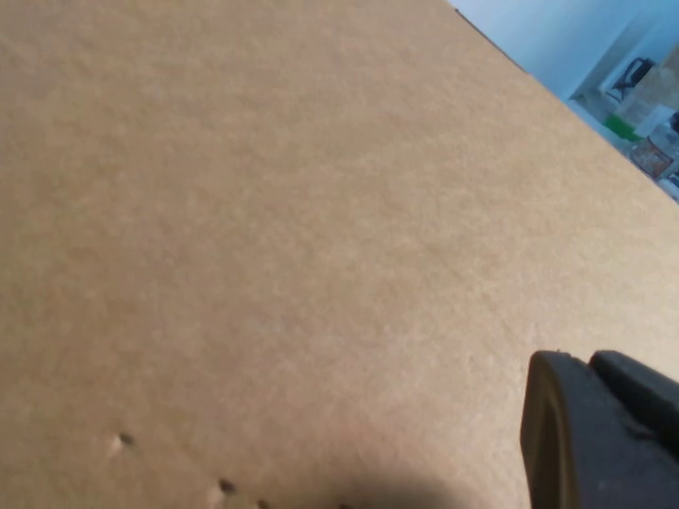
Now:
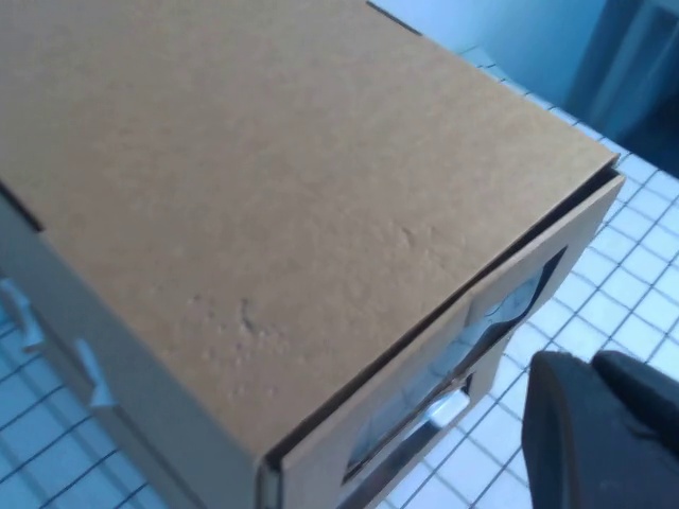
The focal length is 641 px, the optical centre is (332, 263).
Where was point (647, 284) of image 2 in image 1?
hidden
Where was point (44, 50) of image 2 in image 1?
out of view
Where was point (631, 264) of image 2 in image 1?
hidden
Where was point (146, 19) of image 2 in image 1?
out of view
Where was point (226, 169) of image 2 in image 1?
[260, 150]
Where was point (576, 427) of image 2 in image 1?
on the gripper
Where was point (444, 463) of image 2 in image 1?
out of view
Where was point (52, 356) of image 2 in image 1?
out of view
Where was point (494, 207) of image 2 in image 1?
out of view
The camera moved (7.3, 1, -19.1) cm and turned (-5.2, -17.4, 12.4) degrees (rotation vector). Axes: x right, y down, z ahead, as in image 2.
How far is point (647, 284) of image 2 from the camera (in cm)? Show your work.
Match in image 1: hidden, so can't triangulate
Depth by eye: about 67.4 cm
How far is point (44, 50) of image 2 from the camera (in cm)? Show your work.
Match in image 1: out of view, so can't triangulate
Depth by eye: about 35.9 cm
